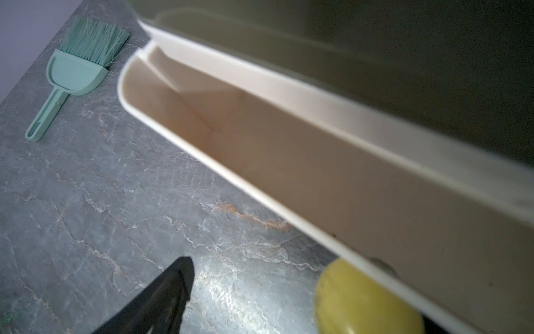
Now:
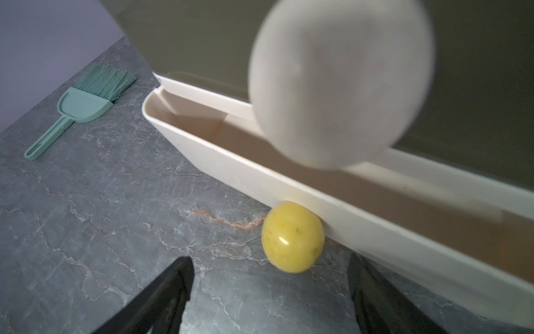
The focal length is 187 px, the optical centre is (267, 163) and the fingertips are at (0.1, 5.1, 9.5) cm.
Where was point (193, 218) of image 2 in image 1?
[218, 213]
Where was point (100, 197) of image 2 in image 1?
[113, 185]
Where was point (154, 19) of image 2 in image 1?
out of view
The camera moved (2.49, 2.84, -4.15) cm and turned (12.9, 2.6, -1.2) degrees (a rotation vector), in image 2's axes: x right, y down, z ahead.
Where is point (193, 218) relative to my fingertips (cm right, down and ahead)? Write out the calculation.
Match in image 1: (218, 213)
Lens distortion: small
Corrected for the turn = (218, 213) rotated by (-12.9, -2.6, 1.2) degrees = (202, 262)
Disparity in y = 262 - 218 = 44 px
Pixels from centre = 262 - 163 = 99 px
Depth = (focal length * move down - pixels from centre * move ahead) / disparity = (187 * 2.84 - 99 * (-4.15)) / 44 = (531.08 - (-410.85)) / 44 = 941.93 / 44 = 21.4 cm
Right of the camera ≈ -8.4 cm
Down from the camera ≈ 5.9 cm
From the fingertips = (right, down, depth) - fingertips = (-8.4, 5.9, 21.4) - (0.1, 5.1, 9.5) = (-8.5, 0.8, 11.9) cm
If I closed now, would that point be between the fingertips? no
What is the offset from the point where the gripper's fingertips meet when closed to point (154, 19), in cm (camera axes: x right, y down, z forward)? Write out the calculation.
Match in image 1: out of view, so can't triangulate
Depth by eye ≈ 8.5 cm
Right of the camera ≈ -5.2 cm
Down from the camera ≈ -6.1 cm
From the fingertips = (right, down, depth) - fingertips = (-5.2, -6.1, 8.5) - (0.1, 5.1, 9.5) = (-5.3, -11.2, -1.0) cm
If I closed now, would that point be between the fingertips? no
